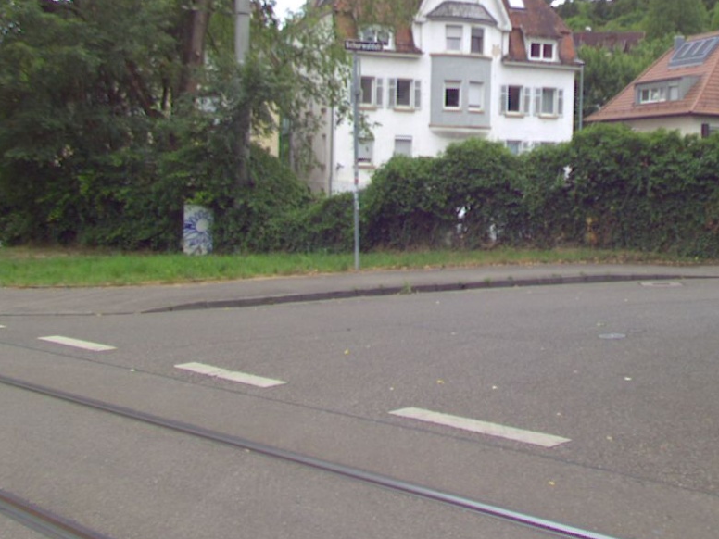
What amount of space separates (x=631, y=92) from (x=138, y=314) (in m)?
56.1

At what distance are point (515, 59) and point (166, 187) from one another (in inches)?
1282

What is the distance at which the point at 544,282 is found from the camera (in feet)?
54.3

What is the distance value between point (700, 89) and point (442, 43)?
59.0 ft

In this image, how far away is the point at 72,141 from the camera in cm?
2355

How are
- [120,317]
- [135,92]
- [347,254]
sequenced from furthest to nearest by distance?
[135,92] > [347,254] > [120,317]

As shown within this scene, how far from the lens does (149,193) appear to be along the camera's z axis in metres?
22.8

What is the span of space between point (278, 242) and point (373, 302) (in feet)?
23.3

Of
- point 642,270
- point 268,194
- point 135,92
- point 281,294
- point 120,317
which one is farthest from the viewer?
point 135,92

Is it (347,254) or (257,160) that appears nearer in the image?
(347,254)

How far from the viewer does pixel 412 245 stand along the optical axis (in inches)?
802

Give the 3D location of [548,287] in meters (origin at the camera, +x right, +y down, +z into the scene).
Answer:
(3.39, 0.31, 16.41)

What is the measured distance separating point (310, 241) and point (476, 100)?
31006mm

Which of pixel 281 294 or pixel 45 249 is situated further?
pixel 45 249

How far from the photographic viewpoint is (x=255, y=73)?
19375 millimetres

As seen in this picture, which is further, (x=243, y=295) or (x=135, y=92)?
(x=135, y=92)

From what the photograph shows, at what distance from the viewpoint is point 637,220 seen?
19388 mm

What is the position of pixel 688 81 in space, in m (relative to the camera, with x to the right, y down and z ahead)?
(20.93, -11.64, 56.54)

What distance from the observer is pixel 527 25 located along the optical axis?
169 feet

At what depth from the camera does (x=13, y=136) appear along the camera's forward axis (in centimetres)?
2240

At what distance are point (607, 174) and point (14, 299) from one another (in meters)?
11.6

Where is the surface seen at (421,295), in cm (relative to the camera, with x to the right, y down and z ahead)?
(105, 42, 1555)

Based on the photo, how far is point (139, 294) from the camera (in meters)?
15.5
